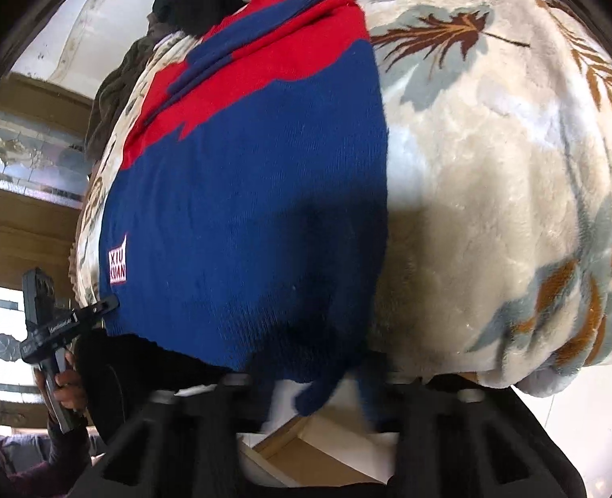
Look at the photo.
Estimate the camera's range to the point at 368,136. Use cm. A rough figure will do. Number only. 10
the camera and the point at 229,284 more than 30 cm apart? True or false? false
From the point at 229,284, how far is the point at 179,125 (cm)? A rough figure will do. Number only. 20
